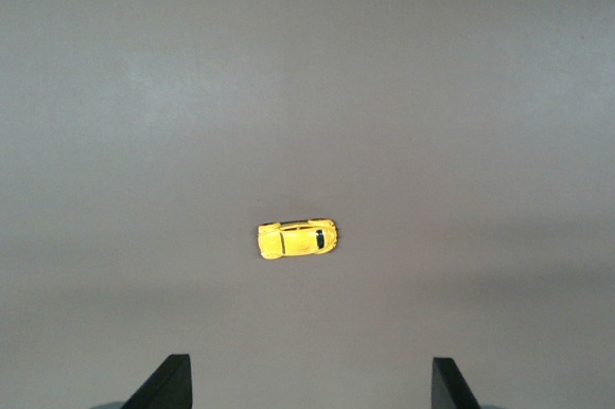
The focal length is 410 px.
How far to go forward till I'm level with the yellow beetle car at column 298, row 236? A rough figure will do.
15 in forward.
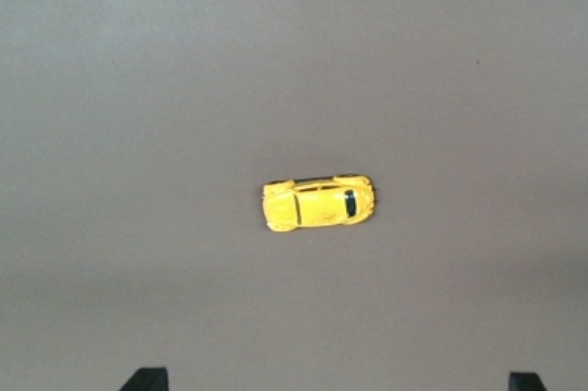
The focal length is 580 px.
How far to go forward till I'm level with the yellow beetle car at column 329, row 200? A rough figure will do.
15 in forward.
